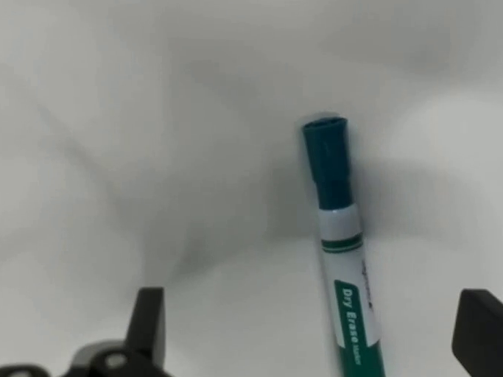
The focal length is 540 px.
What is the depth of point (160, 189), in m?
0.243
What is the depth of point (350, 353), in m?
0.247
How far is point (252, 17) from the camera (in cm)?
21.4
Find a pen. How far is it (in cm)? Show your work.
Pixel: (347, 296)
Opposite edges: (321, 267), (364, 260)
Span in pixels = sqrt((364 - 321)^2 + (267 - 260)^2) = 44 px
Physical span: about 1.9 cm
Depth = focal length * physical span / span in pixels = 540 * 1.9 / 44 = 23.3 cm
